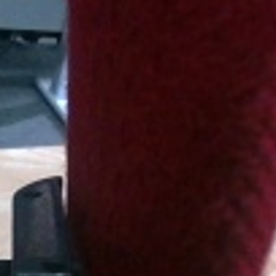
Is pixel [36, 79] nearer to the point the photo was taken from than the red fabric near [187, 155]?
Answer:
No.
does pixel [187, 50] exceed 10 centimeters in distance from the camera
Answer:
No.
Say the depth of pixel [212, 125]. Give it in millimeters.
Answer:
Around 59 millimeters.
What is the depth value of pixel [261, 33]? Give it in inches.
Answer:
Around 2.2 inches.
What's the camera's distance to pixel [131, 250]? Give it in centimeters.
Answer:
Around 6.9 centimeters.
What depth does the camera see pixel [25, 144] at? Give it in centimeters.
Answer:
Around 167.0 centimeters.
